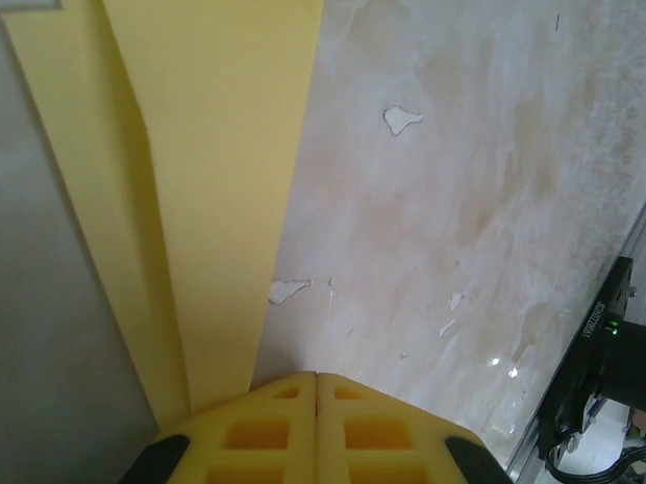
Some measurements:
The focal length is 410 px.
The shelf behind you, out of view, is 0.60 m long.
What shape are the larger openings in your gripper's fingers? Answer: They are roughly rectangular with rounded corners.
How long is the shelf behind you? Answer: 0.60 m
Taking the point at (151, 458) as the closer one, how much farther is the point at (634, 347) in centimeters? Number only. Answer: 24.3
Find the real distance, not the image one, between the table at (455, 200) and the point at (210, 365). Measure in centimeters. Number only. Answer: 9.3
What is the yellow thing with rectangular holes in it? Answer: Your gripper's fingers
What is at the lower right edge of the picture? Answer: A black device with a cable
